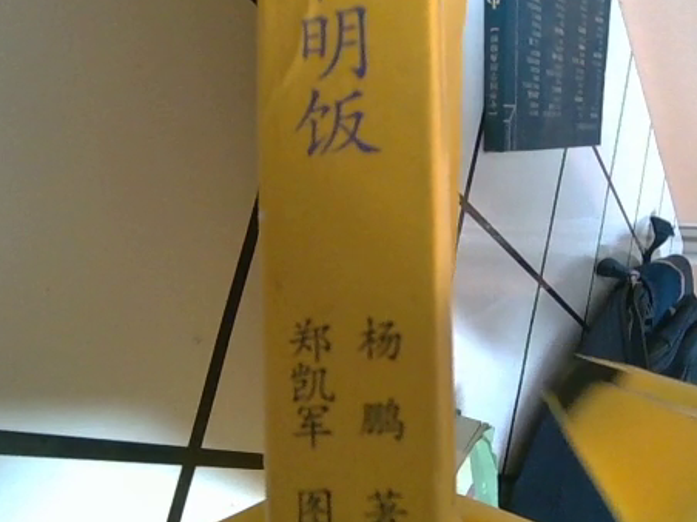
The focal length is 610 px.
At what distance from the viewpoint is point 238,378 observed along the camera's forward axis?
5.50 inches

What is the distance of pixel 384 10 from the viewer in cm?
5.4

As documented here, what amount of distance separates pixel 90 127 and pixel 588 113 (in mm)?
269

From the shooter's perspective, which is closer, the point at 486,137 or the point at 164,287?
the point at 164,287

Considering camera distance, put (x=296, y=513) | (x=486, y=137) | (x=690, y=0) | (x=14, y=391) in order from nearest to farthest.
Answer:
1. (x=296, y=513)
2. (x=14, y=391)
3. (x=486, y=137)
4. (x=690, y=0)

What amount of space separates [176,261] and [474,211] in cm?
14.1

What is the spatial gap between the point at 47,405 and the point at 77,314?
0.053ft

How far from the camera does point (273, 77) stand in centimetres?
5.6

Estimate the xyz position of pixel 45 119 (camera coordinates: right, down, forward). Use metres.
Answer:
(-0.049, -0.023, 0.102)

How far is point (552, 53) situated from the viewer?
26.5 centimetres

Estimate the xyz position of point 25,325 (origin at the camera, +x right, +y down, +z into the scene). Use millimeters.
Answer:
(-53, 11, 100)

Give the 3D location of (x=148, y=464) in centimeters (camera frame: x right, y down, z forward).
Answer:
(-4.0, 4.1, 12.1)

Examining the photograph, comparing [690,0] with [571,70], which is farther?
[690,0]

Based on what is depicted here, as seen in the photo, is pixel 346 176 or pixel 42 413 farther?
pixel 42 413

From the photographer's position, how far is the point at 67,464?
10.7 cm

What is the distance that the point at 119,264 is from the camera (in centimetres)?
11.4

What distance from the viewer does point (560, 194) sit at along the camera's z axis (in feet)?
1.061

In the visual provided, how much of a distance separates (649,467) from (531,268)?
18.1cm

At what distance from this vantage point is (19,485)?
0.329ft

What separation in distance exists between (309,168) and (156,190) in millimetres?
74

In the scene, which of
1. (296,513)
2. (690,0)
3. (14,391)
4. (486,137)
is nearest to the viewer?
(296,513)

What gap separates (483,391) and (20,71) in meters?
0.211

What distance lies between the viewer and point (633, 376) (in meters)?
0.178
